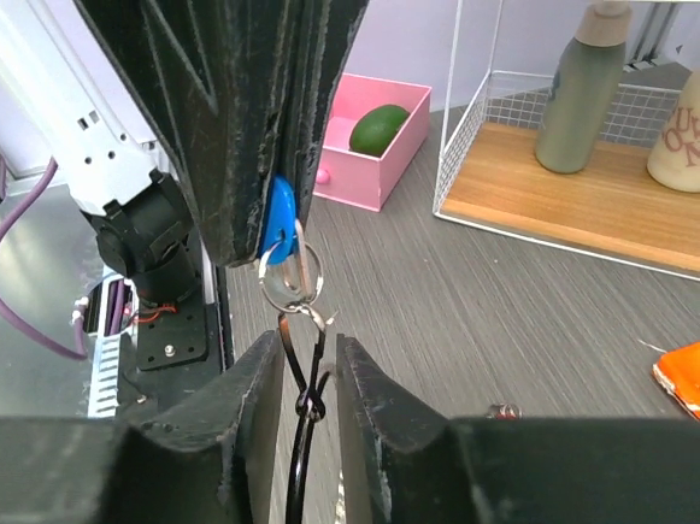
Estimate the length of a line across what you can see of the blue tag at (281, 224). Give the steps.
True span: about 1.9 cm
Edge pixels: (273, 263), (290, 184)
Span in pixels = sqrt((290 - 273)^2 + (263 - 184)^2) = 81 px
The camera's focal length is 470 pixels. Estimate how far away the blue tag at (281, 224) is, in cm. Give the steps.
Distance = focal length * true span / span in pixels = 470 * 1.9 / 81 = 11.0 cm
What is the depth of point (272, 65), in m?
0.088
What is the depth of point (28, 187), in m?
0.680
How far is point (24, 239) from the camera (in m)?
0.604
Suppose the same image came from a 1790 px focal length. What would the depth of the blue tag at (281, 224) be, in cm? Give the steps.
Distance = focal length * true span / span in pixels = 1790 * 1.9 / 81 = 42.0 cm
